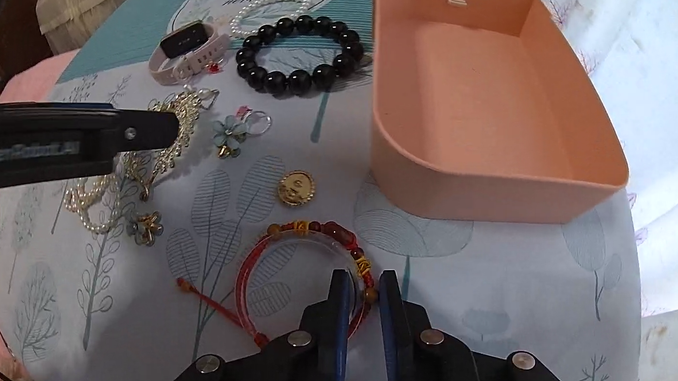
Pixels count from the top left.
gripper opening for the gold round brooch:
0.019 meters.
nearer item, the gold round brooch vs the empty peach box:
The gold round brooch.
